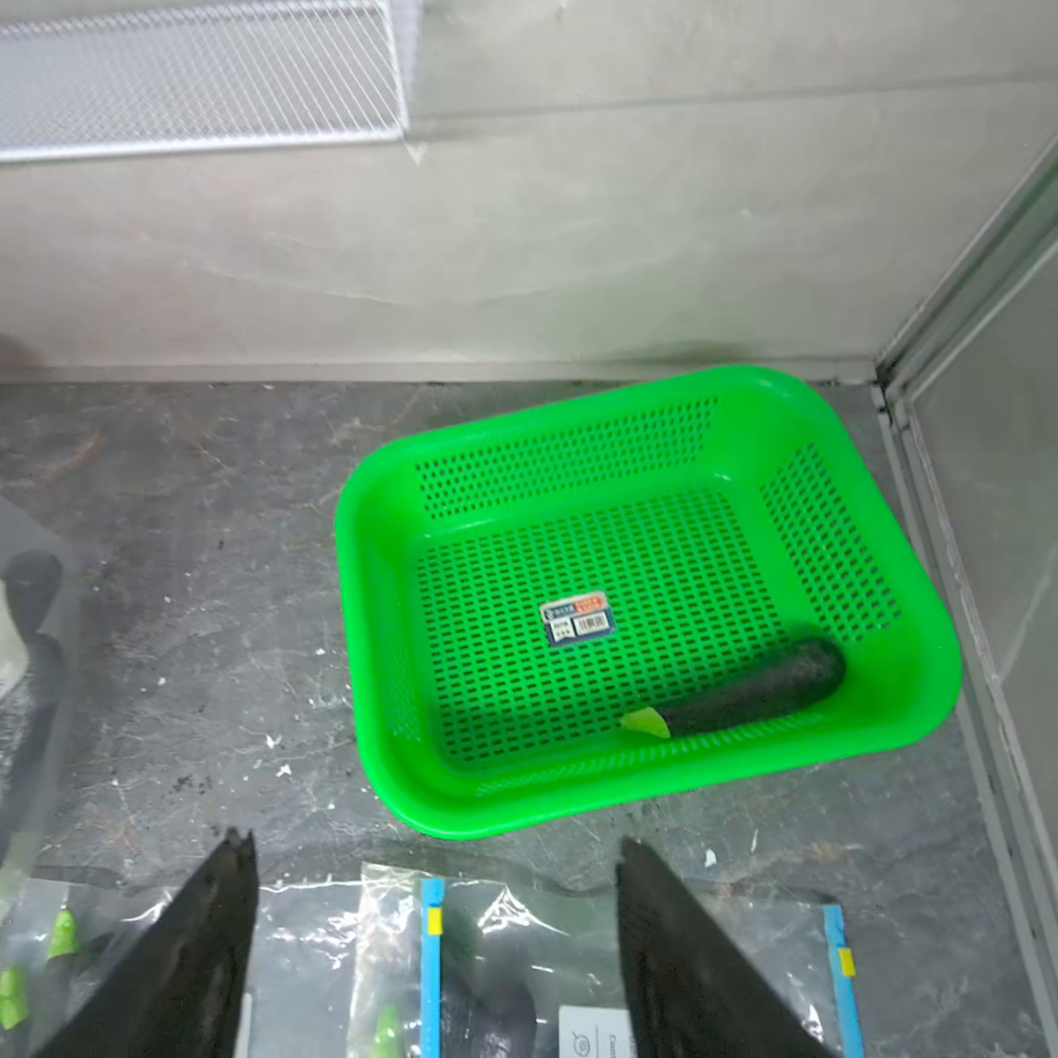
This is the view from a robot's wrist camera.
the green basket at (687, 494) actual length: 38 centimeters
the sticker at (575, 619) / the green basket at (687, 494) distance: 15 centimeters
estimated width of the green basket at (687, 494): 26 centimeters
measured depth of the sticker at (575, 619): 48 centimeters
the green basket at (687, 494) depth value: 52 centimeters
